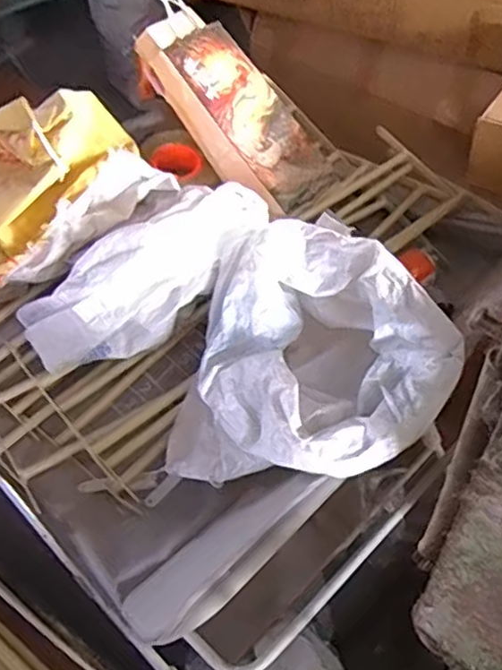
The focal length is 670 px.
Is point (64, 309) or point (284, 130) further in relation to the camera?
point (284, 130)

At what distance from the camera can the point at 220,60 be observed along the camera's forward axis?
986mm

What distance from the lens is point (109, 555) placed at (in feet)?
2.614

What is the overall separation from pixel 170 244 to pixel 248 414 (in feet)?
0.748

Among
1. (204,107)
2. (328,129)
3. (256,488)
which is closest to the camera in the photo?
(256,488)

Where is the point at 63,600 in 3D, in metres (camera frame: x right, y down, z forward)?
(-0.603, 0.856, 2.185)

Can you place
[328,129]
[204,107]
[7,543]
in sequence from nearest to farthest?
[204,107], [328,129], [7,543]

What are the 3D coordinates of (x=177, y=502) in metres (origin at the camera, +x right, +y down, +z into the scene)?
(-0.090, 0.207, 0.829)

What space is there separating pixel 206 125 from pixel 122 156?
0.152 metres

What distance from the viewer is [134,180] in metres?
0.901

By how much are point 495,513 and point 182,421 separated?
71.5cm

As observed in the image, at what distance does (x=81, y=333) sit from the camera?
2.729 feet

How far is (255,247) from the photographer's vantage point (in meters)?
0.798

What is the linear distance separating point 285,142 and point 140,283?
0.352m

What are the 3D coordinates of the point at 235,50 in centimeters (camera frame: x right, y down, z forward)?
(-2.0, -41.2, 100.0)

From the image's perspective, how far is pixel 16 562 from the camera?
225.6 centimetres

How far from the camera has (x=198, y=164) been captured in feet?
3.436

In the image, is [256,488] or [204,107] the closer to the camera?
[256,488]

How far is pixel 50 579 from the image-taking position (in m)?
2.219

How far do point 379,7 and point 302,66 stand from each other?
0.840ft

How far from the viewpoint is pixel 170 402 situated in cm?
87.5

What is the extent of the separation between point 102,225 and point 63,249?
2.36 inches

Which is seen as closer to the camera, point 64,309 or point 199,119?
point 64,309
